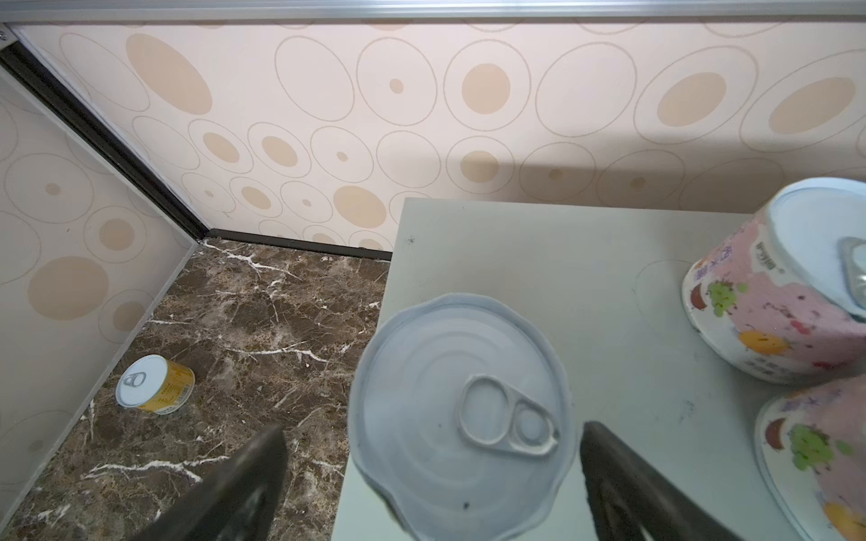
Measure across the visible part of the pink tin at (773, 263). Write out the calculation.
True size ≈ 8.7 cm
Endpoints: (773, 196), (773, 382)
Size in the image = 382 - 196 = 186 px
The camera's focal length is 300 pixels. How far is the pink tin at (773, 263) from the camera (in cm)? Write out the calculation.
Distance from the camera = focal length × true size / size in the image = 300 × 8.7 / 186 = 14.0 cm
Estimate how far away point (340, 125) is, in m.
0.448
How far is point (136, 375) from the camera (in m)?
0.481
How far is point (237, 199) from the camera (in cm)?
63.6
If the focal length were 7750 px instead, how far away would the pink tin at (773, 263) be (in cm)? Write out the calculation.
Distance from the camera = focal length × true size / size in the image = 7750 × 8.7 / 186 = 362.5 cm
